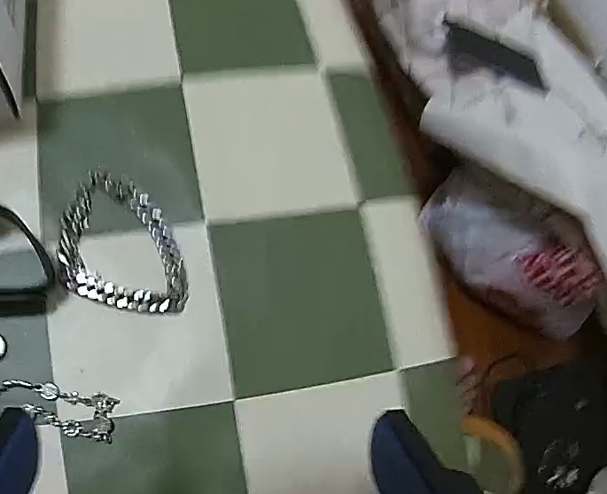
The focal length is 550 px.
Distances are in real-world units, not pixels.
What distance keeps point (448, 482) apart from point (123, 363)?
0.156 meters

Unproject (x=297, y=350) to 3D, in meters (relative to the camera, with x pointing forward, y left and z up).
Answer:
(0.225, 0.002, -0.043)

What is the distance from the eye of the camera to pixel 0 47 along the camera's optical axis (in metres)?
0.192

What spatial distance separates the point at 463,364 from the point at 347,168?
49.6cm

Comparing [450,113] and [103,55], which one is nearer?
[103,55]

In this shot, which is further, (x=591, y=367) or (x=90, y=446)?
(x=591, y=367)

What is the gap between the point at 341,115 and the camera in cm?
26.7

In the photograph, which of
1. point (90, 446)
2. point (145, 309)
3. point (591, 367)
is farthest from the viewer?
point (591, 367)

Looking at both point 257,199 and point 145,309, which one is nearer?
point 145,309

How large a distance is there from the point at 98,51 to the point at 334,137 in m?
0.126

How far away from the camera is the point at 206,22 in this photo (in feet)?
0.885

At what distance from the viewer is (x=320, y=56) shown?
0.909 ft

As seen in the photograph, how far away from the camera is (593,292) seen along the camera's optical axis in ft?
1.832

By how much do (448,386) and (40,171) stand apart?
209 millimetres

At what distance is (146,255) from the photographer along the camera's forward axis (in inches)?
8.81

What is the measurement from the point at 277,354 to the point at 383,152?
0.366ft

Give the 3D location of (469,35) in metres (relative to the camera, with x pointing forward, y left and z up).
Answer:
(0.615, -0.210, 0.255)

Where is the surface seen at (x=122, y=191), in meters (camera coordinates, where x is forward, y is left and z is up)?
(0.231, 0.079, 0.025)

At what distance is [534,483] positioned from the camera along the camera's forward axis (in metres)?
0.642

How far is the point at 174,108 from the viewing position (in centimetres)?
24.9

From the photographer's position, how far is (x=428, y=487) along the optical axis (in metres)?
0.085

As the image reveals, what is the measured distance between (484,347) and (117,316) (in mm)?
593

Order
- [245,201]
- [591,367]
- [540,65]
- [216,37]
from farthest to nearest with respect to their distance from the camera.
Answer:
[591,367] → [540,65] → [216,37] → [245,201]
